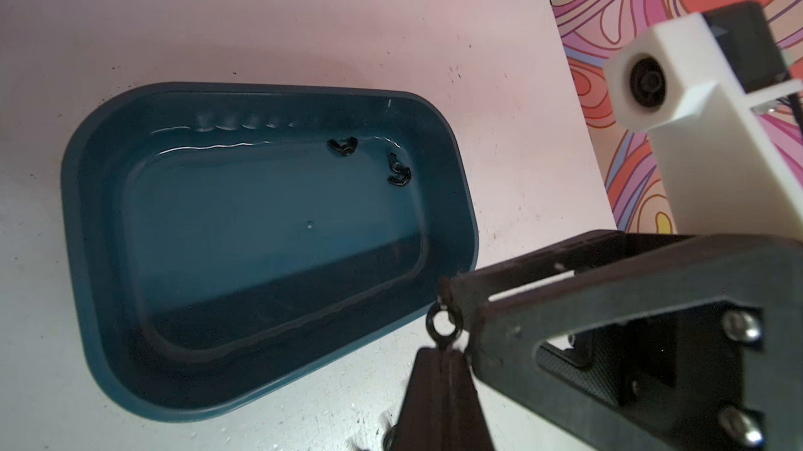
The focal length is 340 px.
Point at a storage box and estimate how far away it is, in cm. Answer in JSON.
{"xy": [73, 197], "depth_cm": 14.8}
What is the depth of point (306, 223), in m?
0.267
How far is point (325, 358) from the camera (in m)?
0.197
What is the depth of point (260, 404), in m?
0.226
